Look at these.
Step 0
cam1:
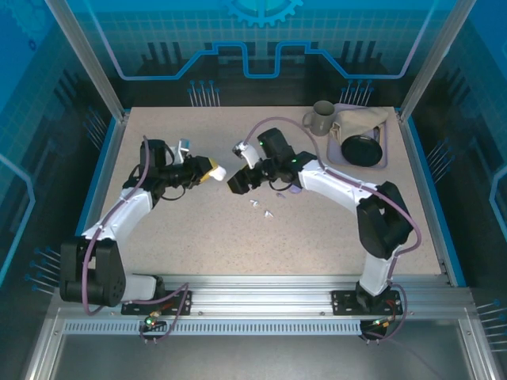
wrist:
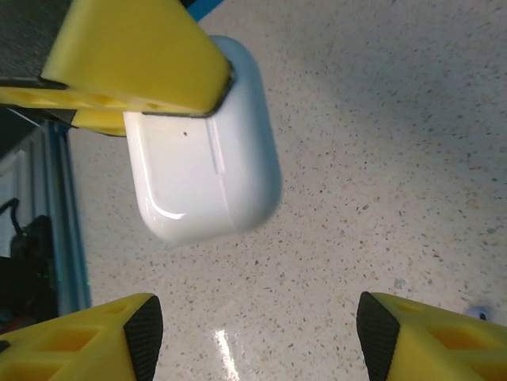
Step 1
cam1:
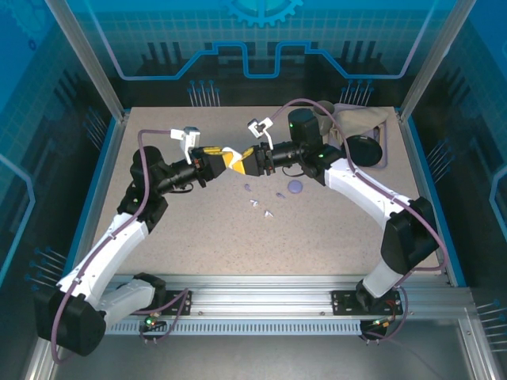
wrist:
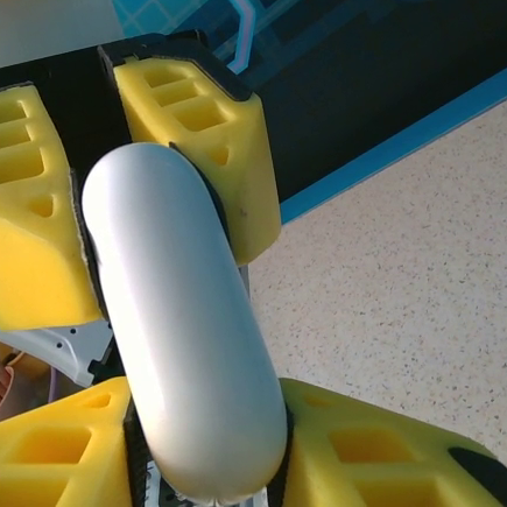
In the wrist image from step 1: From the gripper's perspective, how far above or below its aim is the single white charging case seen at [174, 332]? 3.0 centimetres up in the wrist view.
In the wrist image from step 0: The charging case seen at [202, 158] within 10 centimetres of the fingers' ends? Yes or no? Yes
